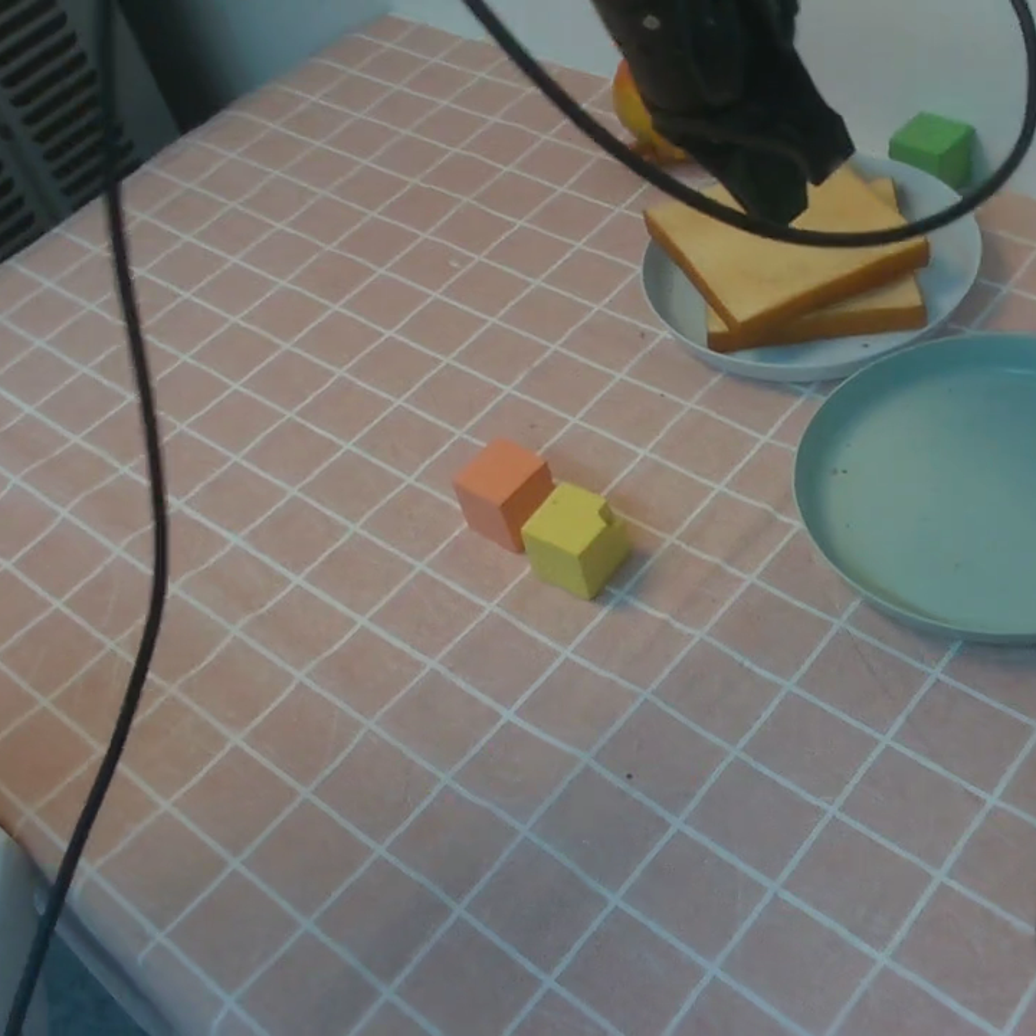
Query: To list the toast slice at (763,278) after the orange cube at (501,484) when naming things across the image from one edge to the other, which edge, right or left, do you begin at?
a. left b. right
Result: a
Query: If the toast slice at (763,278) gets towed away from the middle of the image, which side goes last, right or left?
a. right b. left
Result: b
